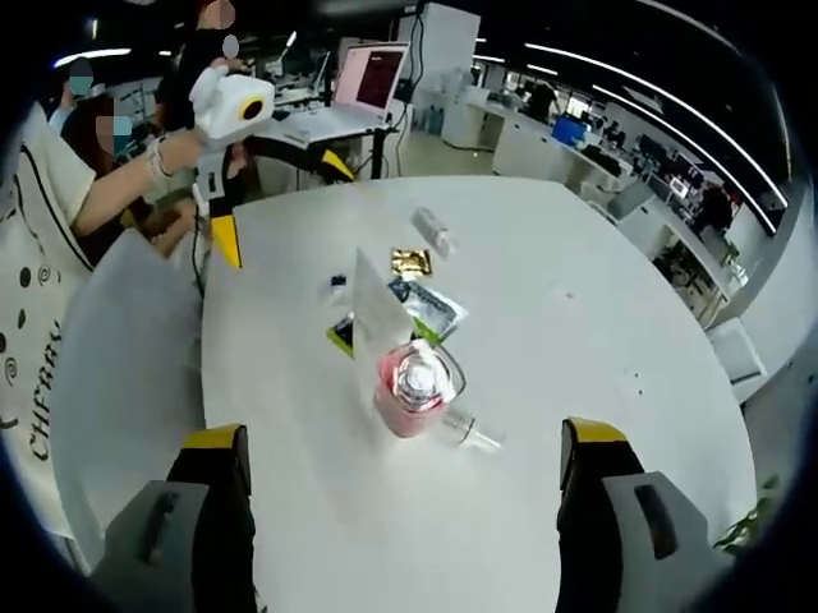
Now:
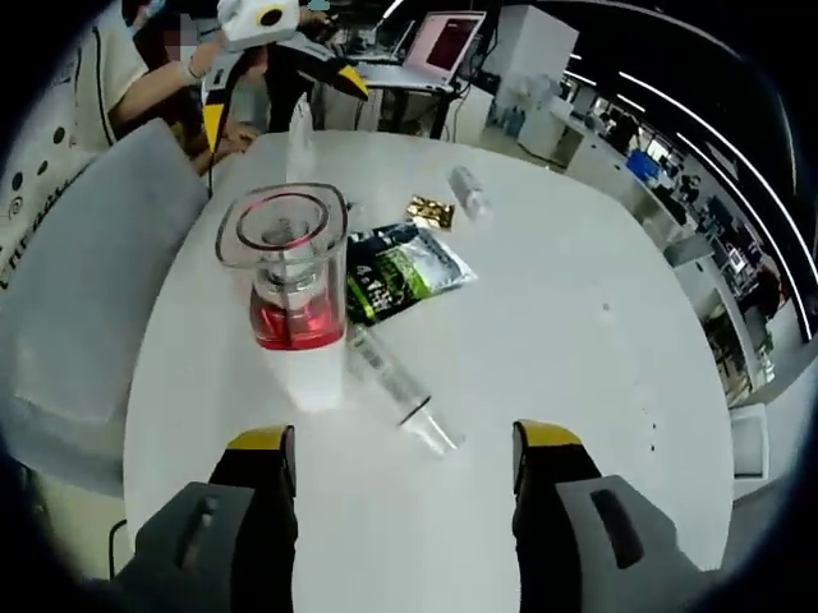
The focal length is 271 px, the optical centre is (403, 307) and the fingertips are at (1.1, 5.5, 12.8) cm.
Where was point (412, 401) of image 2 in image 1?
[463, 427]
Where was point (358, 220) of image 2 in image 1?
[356, 290]
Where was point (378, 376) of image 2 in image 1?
[440, 418]
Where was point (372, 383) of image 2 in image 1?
[437, 424]
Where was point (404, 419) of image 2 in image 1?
[463, 439]
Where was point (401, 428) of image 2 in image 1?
[461, 446]
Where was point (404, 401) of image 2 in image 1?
[459, 428]
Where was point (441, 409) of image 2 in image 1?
[484, 424]
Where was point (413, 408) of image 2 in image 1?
[466, 430]
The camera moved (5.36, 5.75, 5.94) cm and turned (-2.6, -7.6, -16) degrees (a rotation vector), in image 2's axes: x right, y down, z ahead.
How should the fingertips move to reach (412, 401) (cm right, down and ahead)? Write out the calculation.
Same point in image 1: (463, 427)
Lens distortion: too large to triangulate
Depth by eye ≈ 18.5 cm
Right of the camera ≈ 0.6 cm
Down from the camera ≈ 6.7 cm
Offset = (right, down, depth) − fingertips = (0.6, 6.7, 18.5) − (1.1, 5.5, 12.8) = (-0.5, 1.2, 5.7) cm
If I closed now, would that point be between the fingertips? no
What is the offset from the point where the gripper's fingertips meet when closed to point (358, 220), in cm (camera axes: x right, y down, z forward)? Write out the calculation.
Same point in image 1: (356, 290)
Lens distortion: too large to triangulate
Depth by eye ≈ 32.7 cm
Right of the camera ≈ -5.7 cm
Down from the camera ≈ -11.1 cm
Offset = (right, down, depth) − fingertips = (-5.7, -11.1, 32.7) − (1.1, 5.5, 12.8) = (-6.8, -16.6, 19.9) cm
If I closed now, would that point be between the fingertips? no
